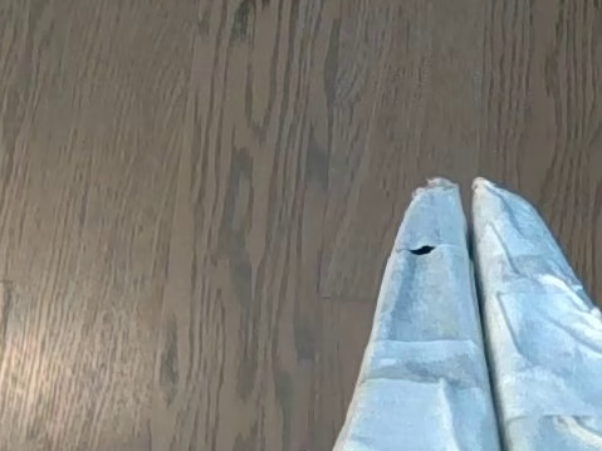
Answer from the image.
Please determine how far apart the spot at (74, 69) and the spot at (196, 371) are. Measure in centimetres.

Looks like 30.2 cm.

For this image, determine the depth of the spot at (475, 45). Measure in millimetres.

About 738 mm from the camera.

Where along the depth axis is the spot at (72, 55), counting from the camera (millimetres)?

Looks like 784 mm.

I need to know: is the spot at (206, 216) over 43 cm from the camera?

yes

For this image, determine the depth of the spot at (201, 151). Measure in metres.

The depth is 0.746 m.

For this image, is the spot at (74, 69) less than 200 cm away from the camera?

yes

